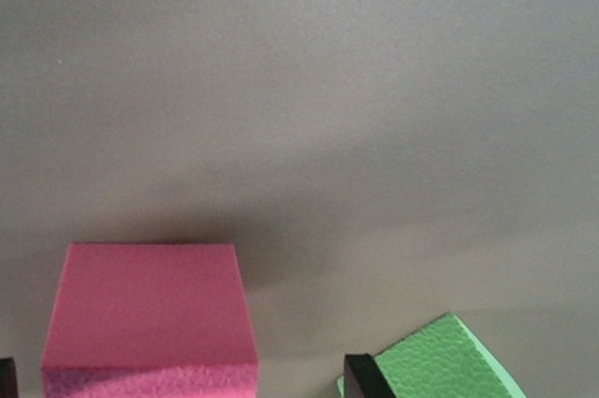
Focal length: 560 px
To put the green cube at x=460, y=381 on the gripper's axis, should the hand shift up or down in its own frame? down
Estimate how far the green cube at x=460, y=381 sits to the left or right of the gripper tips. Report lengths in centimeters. 10.1 centimeters to the right
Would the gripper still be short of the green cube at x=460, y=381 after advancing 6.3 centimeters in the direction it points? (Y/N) N
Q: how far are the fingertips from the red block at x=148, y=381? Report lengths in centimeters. 1.5 centimeters
